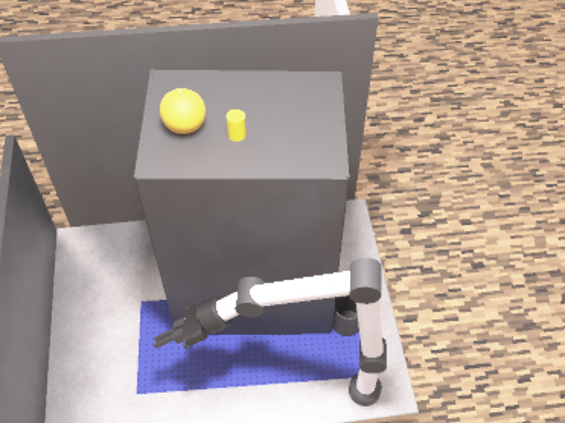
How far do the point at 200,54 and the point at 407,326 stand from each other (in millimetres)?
1436

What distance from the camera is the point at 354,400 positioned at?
1596 mm

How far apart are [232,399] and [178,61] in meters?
0.81

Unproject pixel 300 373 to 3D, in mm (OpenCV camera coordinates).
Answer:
(43, 388, 1651)

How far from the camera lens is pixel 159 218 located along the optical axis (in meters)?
1.35

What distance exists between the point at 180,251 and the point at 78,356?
1.500 feet

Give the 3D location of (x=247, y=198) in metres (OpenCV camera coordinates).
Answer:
(-0.065, -0.023, 1.308)

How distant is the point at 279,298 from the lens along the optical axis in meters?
1.36

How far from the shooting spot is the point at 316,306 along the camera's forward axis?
1614 millimetres

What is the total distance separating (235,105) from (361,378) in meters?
0.65

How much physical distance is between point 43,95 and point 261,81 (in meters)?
0.62

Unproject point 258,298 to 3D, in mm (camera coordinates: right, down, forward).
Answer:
(-49, 175, 1390)

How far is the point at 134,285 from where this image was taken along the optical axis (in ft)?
5.94

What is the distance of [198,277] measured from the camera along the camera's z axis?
1.52 metres

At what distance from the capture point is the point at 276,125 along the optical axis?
1.35 metres

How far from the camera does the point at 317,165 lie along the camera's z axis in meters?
1.29

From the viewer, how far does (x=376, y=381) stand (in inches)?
63.00
